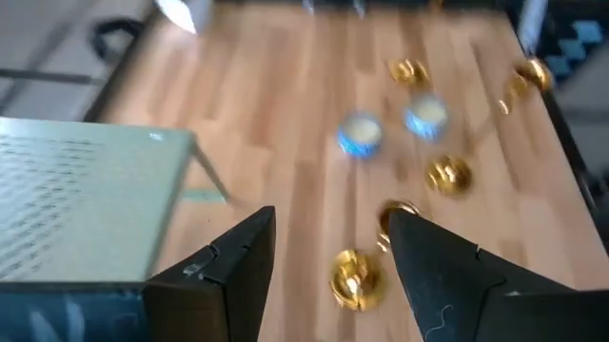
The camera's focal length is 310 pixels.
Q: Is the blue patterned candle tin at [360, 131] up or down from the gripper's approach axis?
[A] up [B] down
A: B
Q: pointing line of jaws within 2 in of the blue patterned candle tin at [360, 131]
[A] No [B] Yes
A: A
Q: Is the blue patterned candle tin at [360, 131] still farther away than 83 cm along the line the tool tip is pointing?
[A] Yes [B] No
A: B
